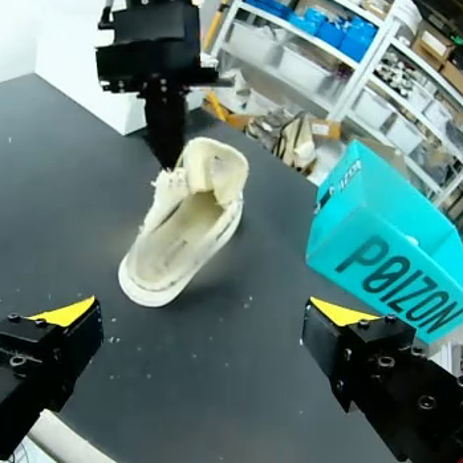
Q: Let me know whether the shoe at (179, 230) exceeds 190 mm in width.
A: no
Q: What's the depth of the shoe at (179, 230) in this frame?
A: 14.5 in
